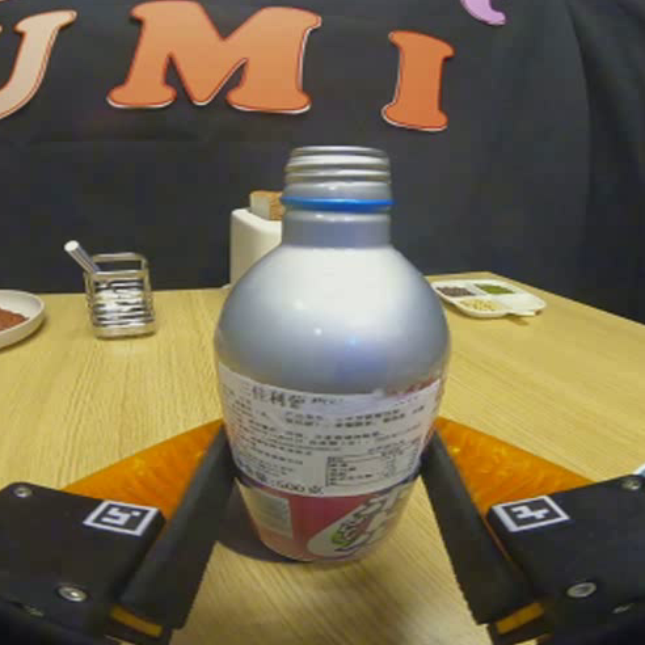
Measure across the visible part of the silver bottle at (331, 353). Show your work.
Actual span: about 5.8 cm
Endpoints: (216, 353), (447, 353)
Span in pixels = 447 - 216 = 231 px
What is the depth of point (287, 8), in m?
0.53
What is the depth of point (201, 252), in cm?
62.9
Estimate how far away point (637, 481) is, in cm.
6.5
